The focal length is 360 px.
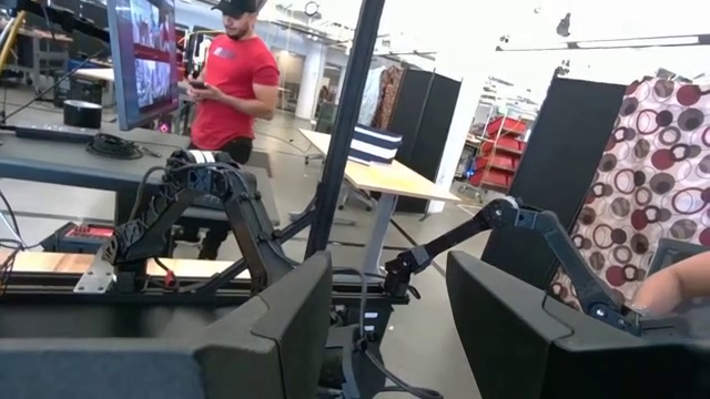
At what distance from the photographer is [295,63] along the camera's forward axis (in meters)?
5.171

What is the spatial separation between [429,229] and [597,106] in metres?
2.454

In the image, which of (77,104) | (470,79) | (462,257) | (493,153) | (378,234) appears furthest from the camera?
(493,153)

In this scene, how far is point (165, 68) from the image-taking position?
1281 millimetres

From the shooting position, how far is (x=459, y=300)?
0.095 metres

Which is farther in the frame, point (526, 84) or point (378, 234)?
point (526, 84)

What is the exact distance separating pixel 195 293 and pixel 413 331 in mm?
1924

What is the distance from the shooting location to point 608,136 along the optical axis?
2152 mm

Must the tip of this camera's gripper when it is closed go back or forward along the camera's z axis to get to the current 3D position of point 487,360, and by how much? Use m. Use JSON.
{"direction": "back", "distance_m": 0.029}

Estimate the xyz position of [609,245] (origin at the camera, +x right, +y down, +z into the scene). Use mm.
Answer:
(1417, 240, 2006)

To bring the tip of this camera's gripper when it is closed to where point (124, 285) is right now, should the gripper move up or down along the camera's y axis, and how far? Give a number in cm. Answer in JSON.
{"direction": "down", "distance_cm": 14.0}

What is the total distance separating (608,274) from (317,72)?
4438 mm

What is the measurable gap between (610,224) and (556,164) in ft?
1.754

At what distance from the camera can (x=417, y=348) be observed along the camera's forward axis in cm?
224.7

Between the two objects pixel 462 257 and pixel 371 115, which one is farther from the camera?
pixel 371 115

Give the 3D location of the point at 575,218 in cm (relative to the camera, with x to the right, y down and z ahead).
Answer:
(136.8, 10.0, 224.9)

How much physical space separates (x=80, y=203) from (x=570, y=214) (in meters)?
3.522

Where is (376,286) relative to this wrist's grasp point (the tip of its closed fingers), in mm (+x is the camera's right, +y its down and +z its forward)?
(39, 206, 858)

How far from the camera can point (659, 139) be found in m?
1.860

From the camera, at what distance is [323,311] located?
9.1 cm

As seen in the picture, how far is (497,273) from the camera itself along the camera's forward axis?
0.088 meters

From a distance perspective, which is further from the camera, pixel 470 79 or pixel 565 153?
pixel 470 79

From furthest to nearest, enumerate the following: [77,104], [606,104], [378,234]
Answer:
1. [378,234]
2. [606,104]
3. [77,104]

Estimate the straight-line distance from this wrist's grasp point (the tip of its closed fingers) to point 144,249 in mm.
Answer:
693

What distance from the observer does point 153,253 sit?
0.683m

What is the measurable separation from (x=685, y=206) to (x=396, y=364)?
5.452 feet

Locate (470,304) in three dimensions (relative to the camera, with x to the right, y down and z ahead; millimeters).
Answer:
(28, 25, 88)
